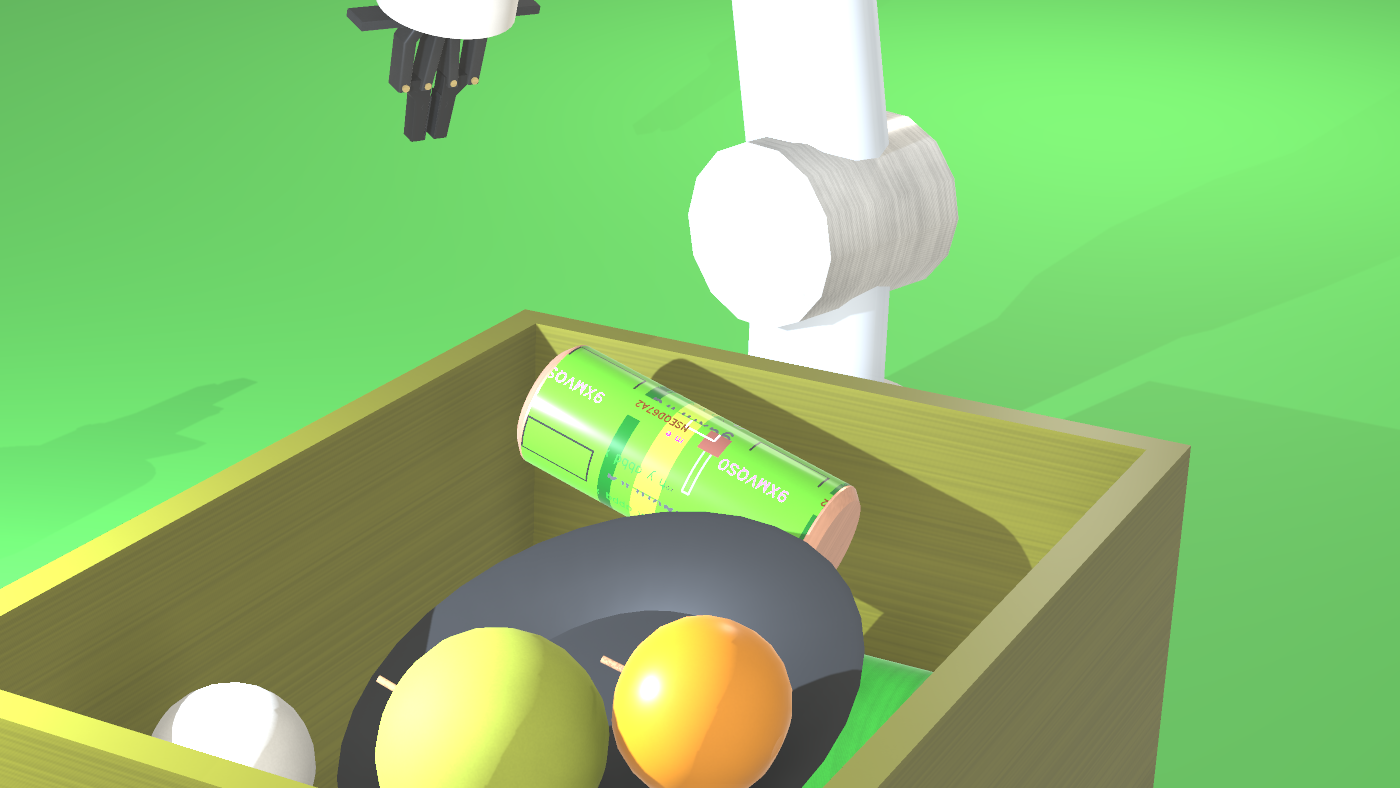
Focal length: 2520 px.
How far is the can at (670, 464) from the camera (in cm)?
99.7
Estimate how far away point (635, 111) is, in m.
2.10
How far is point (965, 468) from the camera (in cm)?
100.8
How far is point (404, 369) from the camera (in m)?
1.51
